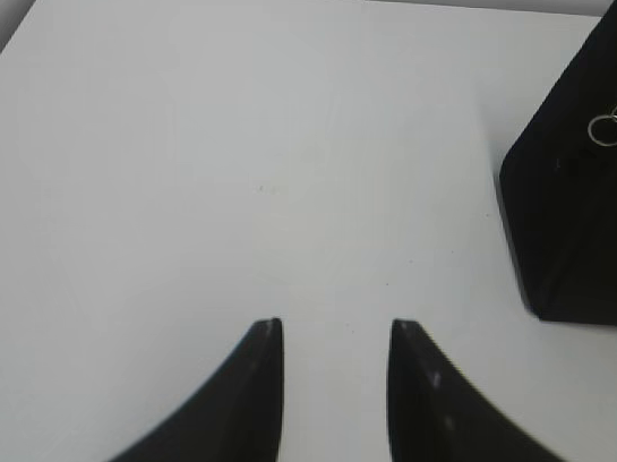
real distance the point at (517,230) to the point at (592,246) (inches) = 2.9
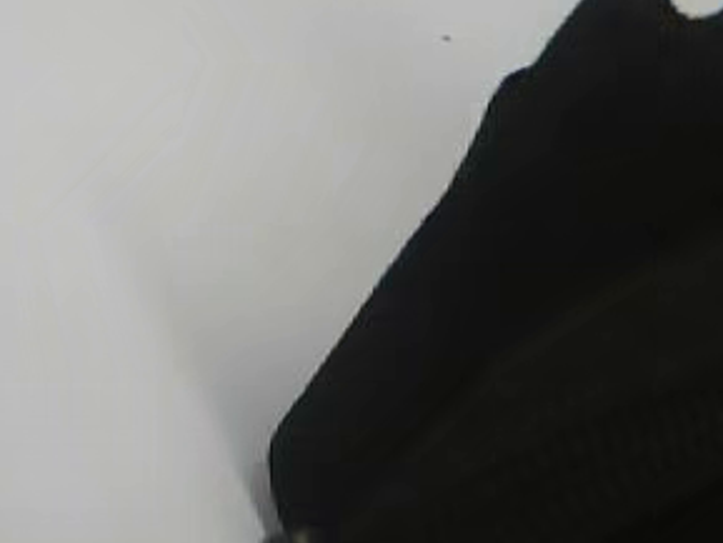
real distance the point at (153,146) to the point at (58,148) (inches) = 0.9
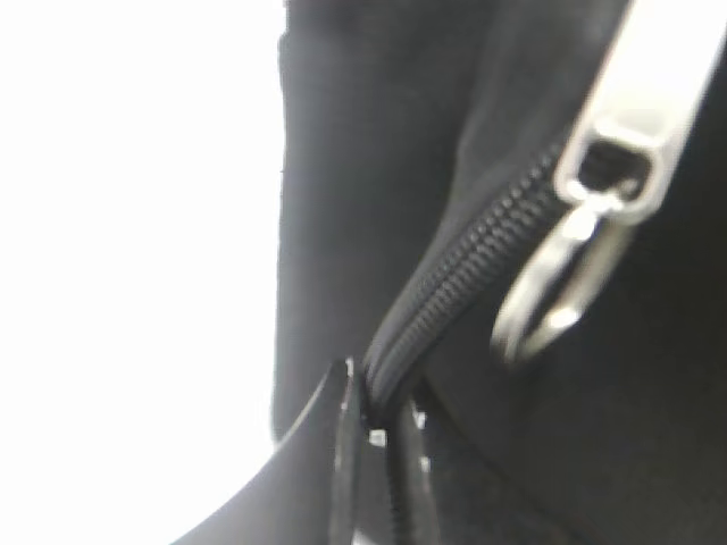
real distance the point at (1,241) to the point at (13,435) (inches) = 4.0
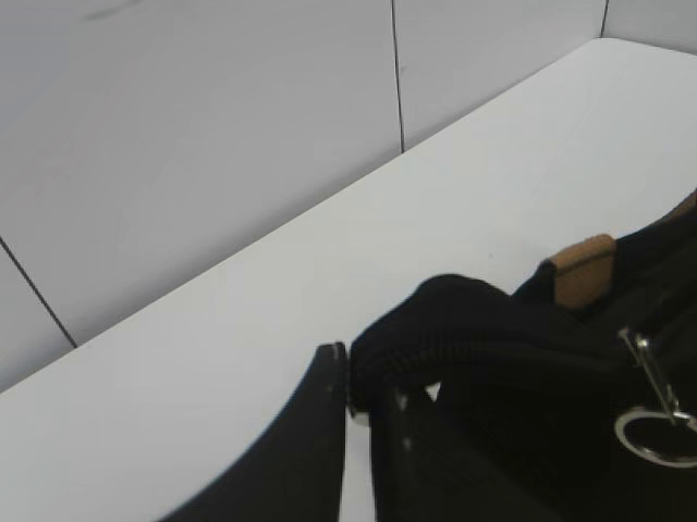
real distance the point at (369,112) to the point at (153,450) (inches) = 13.4
